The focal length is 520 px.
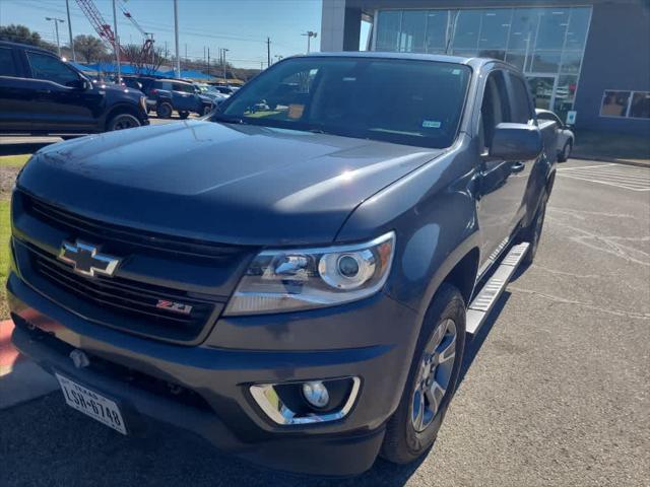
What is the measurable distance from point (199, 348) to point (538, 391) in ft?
7.66

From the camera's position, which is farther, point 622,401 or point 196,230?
point 622,401

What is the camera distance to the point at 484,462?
253 centimetres

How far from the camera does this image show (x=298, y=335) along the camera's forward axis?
1701mm

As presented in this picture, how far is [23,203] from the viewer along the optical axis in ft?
7.63

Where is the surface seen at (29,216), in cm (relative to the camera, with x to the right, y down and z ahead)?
(-128, -12, 227)

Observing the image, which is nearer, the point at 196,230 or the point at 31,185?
the point at 196,230

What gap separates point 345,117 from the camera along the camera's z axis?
10.4 ft

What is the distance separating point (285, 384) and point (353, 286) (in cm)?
39

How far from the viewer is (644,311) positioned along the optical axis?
4.56m

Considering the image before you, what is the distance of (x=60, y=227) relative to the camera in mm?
2102

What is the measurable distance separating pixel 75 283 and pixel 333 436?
3.75ft

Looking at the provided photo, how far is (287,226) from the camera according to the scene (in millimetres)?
1734

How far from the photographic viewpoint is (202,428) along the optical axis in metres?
1.81

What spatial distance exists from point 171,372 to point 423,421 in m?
1.23

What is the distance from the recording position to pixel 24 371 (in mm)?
2961

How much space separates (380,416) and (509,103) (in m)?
2.95

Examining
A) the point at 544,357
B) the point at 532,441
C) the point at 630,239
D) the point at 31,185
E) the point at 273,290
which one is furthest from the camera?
the point at 630,239

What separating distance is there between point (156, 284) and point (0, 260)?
297 centimetres

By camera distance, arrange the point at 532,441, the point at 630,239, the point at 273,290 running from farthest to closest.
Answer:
the point at 630,239 > the point at 532,441 > the point at 273,290

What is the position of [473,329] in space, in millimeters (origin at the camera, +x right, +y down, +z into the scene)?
(787, 454, 2760)

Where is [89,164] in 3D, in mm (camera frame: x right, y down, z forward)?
(-978, -327, 2172)

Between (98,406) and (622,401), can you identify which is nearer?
(98,406)
